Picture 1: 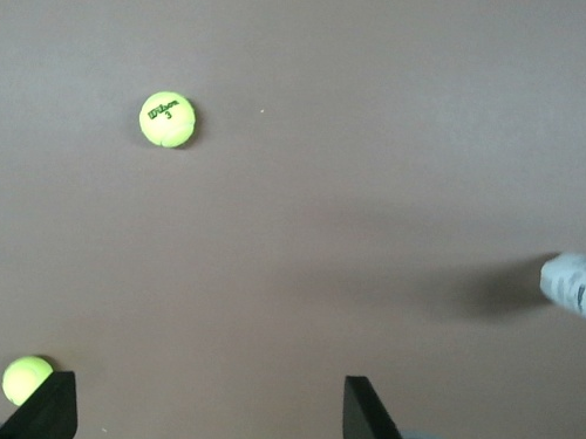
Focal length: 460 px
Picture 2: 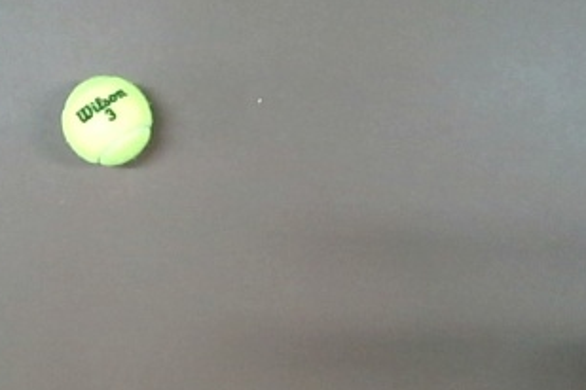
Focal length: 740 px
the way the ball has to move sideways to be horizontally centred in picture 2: right.
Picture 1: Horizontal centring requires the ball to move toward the right.
